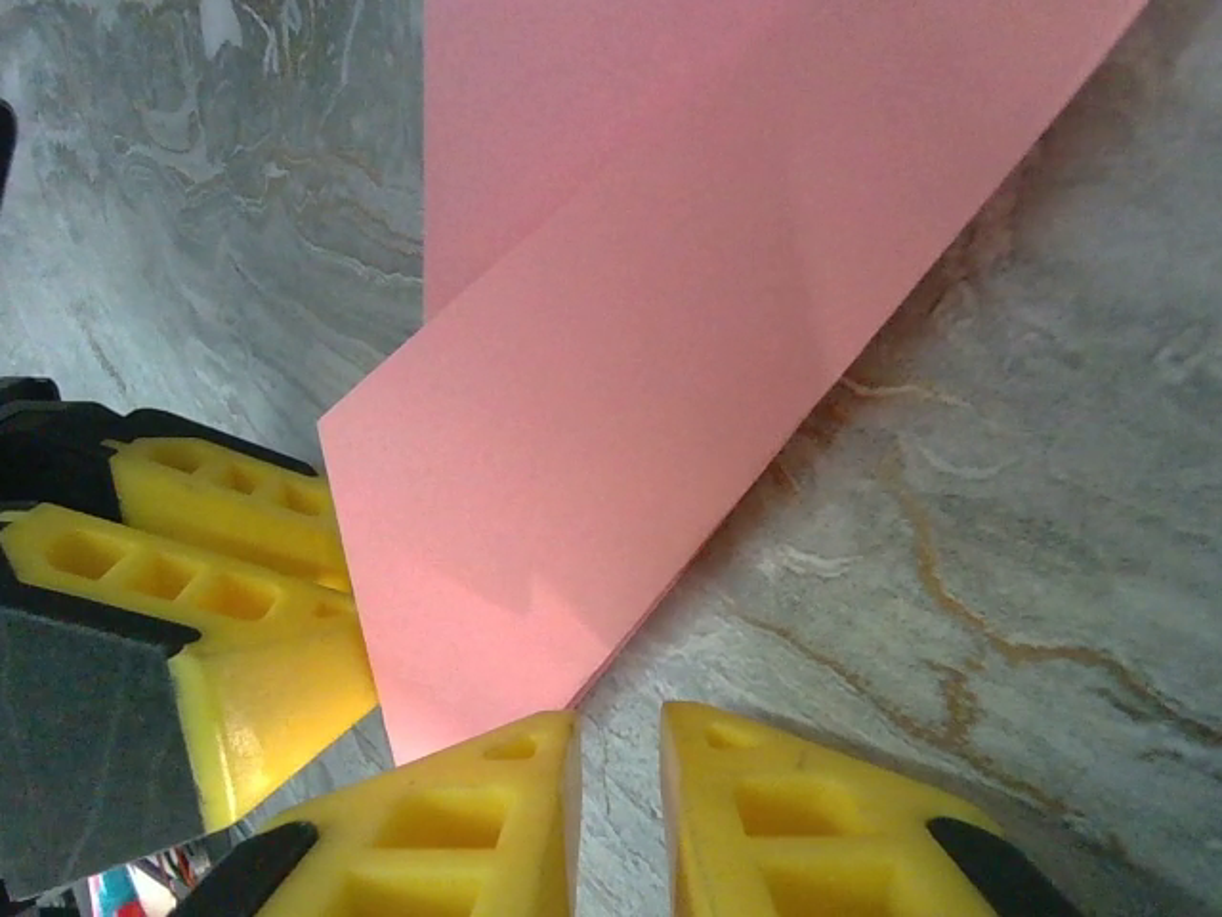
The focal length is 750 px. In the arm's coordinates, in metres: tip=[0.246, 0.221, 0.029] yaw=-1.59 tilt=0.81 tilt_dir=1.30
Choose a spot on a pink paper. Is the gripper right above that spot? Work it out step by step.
Pink paper: at (659, 306)
Going straight down, the gripper lands at: (703, 690)
Gap right in the image ≈ 0.002 m
Gap up in the image ≈ 0.053 m
Image right, in the arm's axes = (cos(yaw), sin(yaw)) = (cos(-1.59), sin(-1.59)) = (-0.019, -1.000)
Image up, in the arm's axes = (-sin(yaw), cos(yaw)) = (1.000, -0.019)
Move = gap right × image right + gap up × image up = 0.002 × (-0.019, -1.000) + 0.053 × (1.000, -0.019) = (0.053, -0.003) m
Goal = tip + move = (0.246, 0.221) + (0.053, -0.003) = (0.299, 0.218) m
Length of the move = √(0.053² + (-0.003)²) = 0.053 m
Lined up (within 0.02 m)? 0.053 ≥ 0.02, so no
